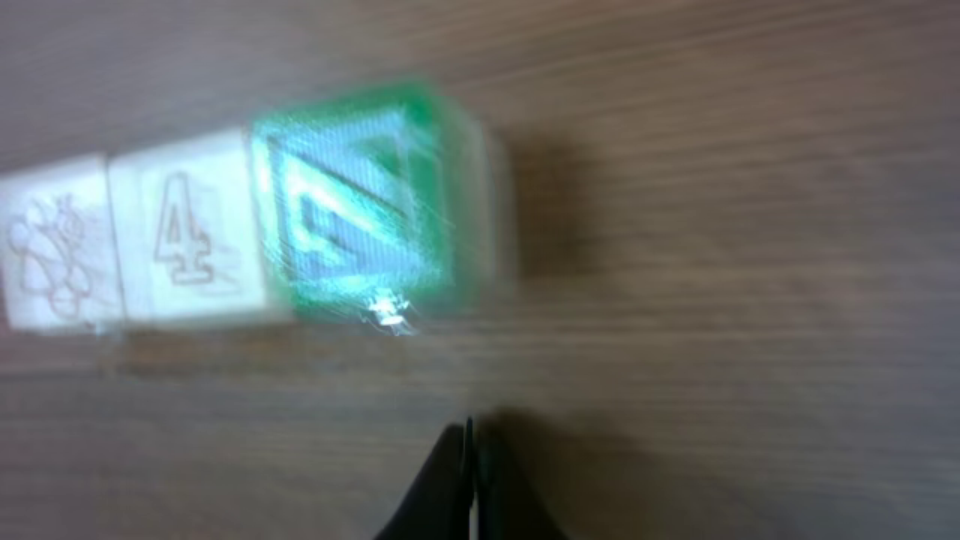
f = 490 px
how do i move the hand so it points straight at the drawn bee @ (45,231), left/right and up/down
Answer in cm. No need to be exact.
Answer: left: 8, up: 4
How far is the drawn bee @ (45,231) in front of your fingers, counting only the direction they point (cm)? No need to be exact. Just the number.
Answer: 1
